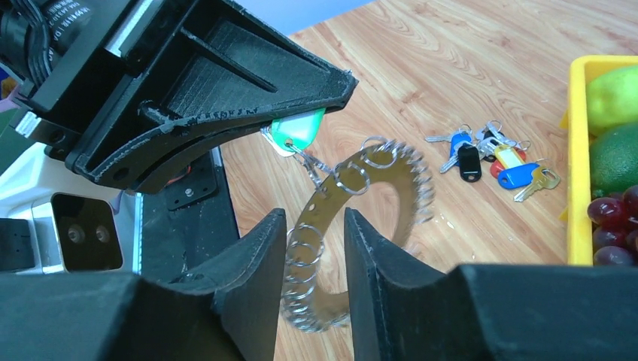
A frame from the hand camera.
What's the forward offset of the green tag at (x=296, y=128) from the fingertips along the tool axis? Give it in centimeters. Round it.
3 centimeters
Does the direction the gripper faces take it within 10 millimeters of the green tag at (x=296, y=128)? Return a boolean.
False
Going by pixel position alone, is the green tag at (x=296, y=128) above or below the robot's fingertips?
Above
